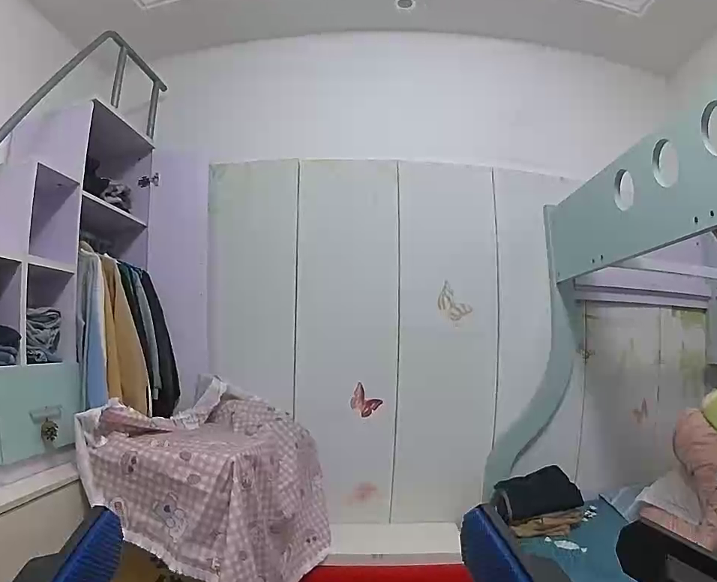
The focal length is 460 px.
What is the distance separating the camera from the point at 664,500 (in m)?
1.271

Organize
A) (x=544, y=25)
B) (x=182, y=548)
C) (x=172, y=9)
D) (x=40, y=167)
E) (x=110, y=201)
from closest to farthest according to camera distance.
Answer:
1. (x=182, y=548)
2. (x=40, y=167)
3. (x=110, y=201)
4. (x=172, y=9)
5. (x=544, y=25)

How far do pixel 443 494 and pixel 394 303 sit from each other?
2.592 feet

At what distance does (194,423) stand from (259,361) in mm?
370

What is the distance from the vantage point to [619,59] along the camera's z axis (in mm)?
2038

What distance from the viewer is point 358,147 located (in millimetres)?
1938

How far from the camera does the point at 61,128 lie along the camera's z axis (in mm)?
1310

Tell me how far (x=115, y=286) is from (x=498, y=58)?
197.9 centimetres

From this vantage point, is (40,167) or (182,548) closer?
(182,548)

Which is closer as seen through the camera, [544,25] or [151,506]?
[151,506]

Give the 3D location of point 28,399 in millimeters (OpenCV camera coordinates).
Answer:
(-839, 243, 944)

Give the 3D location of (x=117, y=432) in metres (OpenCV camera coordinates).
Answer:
(-0.672, 0.377, 1.124)

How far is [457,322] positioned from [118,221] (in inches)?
54.38

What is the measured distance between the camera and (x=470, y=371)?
1.779m

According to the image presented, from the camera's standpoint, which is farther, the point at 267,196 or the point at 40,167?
the point at 267,196

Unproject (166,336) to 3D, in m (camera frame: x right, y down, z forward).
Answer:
(-0.715, 0.155, 1.631)

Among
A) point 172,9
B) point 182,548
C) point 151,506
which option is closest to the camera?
point 182,548

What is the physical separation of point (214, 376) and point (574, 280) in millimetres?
1494

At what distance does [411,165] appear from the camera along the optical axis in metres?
1.908

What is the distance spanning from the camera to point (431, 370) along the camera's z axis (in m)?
1.784

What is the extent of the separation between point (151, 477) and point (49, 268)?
67.2 centimetres

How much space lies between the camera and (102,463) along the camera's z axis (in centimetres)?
100.9

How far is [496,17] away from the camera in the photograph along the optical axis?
1900 millimetres
